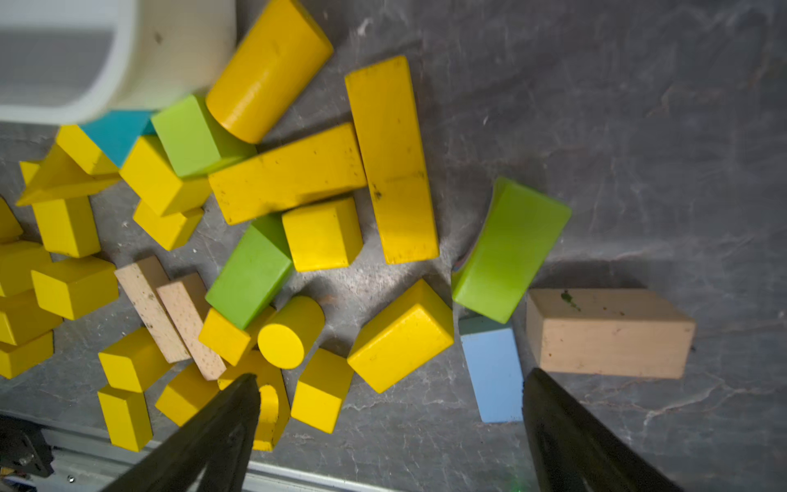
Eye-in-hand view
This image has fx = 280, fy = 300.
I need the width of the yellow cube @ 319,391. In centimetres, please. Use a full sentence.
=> From the image, the width of the yellow cube @ 319,391 is estimated at 3.1 cm.
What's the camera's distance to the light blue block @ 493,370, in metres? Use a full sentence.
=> Measured from the camera, the light blue block @ 493,370 is 0.159 m away.
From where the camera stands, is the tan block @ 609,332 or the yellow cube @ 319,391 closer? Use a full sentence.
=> Between the tan block @ 609,332 and the yellow cube @ 319,391, the lens is nearest to the tan block.
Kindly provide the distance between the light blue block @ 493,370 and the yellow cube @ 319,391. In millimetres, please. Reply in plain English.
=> Straight-line distance, the light blue block @ 493,370 to the yellow cube @ 319,391: 105 mm.
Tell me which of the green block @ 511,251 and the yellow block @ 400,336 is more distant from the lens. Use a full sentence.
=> For the green block @ 511,251 versus the yellow block @ 400,336, the deeper object is the yellow block.
